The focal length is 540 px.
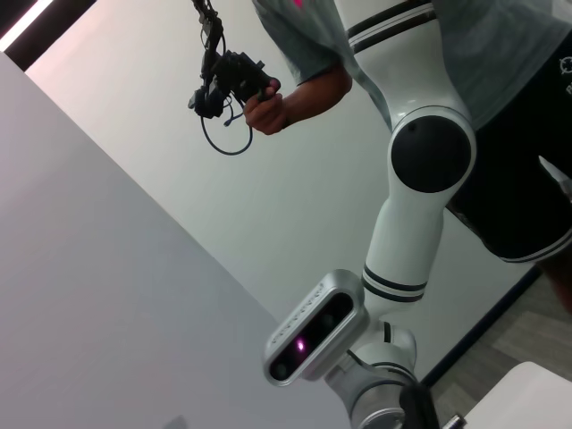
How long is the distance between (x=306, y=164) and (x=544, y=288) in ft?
4.575

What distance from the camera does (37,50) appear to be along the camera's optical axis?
290.8 centimetres

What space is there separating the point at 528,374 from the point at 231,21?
242.7 centimetres

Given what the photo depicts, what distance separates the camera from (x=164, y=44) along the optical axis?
2.715 m

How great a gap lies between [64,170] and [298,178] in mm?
1914

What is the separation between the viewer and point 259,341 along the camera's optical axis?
2.864 ft

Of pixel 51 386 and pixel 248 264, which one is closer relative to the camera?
pixel 51 386

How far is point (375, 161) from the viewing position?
2692 millimetres

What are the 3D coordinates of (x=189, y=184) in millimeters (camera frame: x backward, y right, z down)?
(-2738, -453, -163)

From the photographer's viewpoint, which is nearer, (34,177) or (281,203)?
(34,177)

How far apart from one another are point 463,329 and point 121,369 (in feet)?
8.098

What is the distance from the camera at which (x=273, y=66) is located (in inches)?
107.57

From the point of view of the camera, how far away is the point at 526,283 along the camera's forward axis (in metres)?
2.919

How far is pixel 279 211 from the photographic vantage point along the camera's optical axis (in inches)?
107.27

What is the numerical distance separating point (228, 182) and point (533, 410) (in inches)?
86.97

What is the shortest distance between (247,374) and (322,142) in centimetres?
196.0

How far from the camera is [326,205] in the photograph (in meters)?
2.713

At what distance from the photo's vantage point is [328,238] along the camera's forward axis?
8.903 ft

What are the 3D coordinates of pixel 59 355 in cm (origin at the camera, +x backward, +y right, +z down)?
(-81.8, -32.8, 20.6)

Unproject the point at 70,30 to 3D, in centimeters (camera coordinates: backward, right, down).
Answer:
(-277.5, -105.8, -94.1)

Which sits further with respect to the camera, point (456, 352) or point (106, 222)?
point (456, 352)
